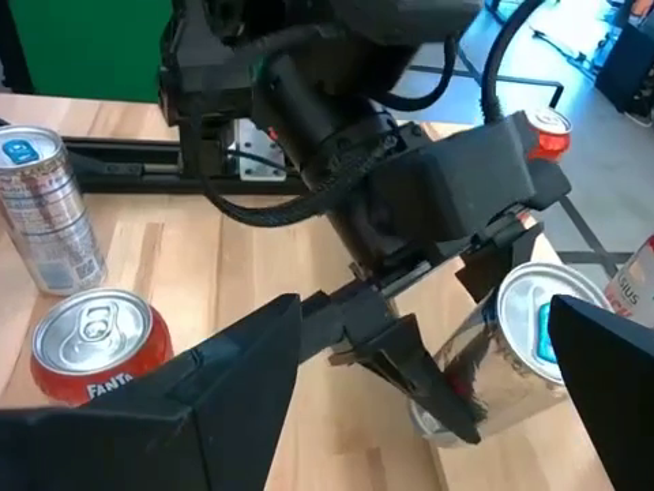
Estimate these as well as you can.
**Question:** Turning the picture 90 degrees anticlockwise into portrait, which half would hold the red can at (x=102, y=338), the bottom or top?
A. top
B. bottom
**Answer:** B

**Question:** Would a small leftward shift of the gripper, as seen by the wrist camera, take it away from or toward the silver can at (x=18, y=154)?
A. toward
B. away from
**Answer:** A

